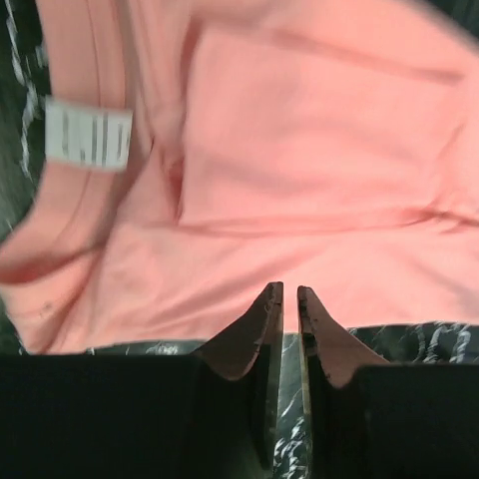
(1) In a right-to-left scan of the image, is the pink fabric at [336, 147] met after or before the midpoint?
Solution: Before
(2) Splitting the image down the middle and listing items per half, on which half's list, right or left, does the pink fabric at [336, 147] appear?
Solution: Right
